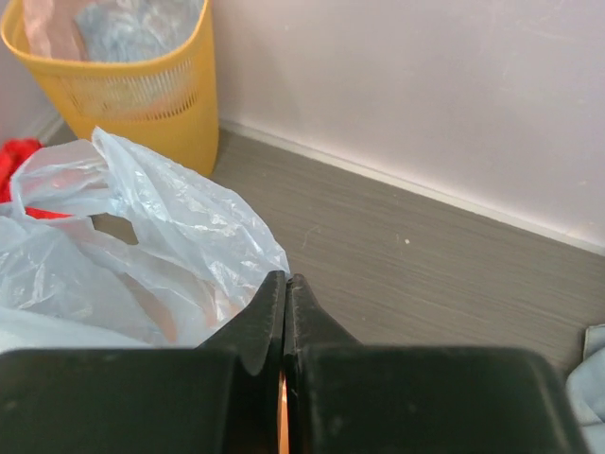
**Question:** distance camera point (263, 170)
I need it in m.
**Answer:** 0.77 metres, roughly.

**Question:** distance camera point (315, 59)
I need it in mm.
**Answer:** It's roughly 648 millimetres from the lens.

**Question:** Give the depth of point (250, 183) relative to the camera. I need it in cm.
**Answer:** It's roughly 76 centimetres from the lens.

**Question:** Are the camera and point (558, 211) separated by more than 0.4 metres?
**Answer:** Yes

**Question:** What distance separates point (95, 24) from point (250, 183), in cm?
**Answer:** Around 36 centimetres, point to point.

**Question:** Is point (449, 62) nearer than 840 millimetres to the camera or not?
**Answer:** Yes

